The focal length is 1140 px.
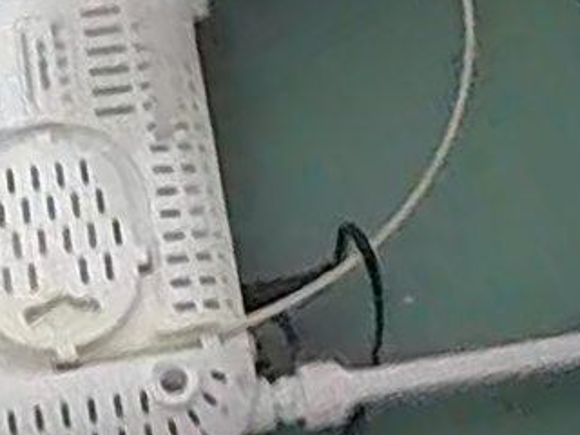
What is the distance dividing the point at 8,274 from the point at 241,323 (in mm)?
64

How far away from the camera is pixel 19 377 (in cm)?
29.7

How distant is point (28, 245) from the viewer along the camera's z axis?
0.308 m

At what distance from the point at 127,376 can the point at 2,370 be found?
0.107 feet

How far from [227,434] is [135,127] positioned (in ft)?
0.290

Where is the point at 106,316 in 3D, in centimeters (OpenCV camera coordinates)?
(-4.9, 2.6, 30.4)

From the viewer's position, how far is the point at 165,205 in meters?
0.317

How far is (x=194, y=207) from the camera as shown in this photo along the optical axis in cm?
31.9

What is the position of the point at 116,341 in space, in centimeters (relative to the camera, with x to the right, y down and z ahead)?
(-4.6, 3.2, 30.2)

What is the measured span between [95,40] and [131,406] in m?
0.107

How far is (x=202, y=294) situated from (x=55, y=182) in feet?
0.170

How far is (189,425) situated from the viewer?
11.84 inches

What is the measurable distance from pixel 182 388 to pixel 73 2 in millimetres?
120

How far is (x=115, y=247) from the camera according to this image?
1.019ft

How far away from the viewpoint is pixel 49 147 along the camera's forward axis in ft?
1.048

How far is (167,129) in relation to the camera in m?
0.324

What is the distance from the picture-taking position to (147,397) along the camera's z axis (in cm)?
29.8

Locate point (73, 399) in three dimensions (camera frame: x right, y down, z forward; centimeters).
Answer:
(-5.6, 4.6, 29.5)
